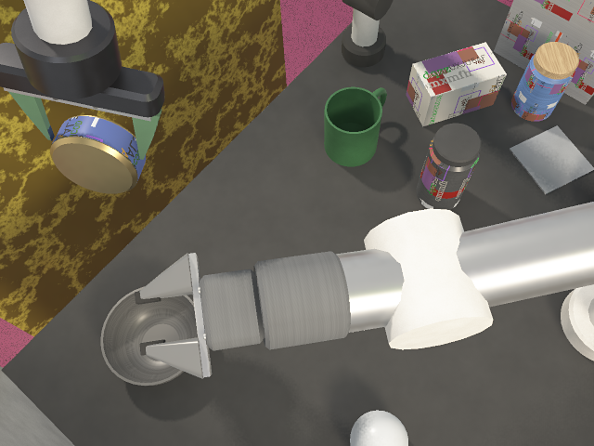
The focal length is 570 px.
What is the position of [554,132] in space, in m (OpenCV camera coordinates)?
(0.391, -0.138, 0.868)

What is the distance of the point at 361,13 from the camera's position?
853 mm

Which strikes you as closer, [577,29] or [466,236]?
[466,236]

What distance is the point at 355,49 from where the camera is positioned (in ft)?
2.987

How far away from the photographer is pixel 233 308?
0.421 metres

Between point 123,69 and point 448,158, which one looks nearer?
point 123,69

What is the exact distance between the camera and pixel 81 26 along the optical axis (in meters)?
0.414

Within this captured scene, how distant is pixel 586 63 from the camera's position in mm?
836

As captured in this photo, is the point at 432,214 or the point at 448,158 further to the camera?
the point at 448,158

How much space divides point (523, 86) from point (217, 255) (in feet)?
1.670

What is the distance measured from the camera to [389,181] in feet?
2.768

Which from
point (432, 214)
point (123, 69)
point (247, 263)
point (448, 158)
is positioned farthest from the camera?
point (247, 263)

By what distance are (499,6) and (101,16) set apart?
30.43 inches

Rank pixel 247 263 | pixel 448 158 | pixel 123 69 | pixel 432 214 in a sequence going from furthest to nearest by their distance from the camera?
pixel 247 263, pixel 448 158, pixel 123 69, pixel 432 214

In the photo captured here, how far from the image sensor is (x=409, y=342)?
44.7 cm

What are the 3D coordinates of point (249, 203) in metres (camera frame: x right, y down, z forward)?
(-0.070, -0.028, 0.836)

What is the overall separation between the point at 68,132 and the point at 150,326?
32.0 cm

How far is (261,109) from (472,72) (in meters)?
0.929

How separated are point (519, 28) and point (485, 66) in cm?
9.9

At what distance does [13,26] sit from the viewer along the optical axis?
422 mm

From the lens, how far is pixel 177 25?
1.180 m

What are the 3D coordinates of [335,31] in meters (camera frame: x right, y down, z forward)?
(0.134, -0.666, 1.985)

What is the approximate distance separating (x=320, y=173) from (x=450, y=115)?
223 millimetres
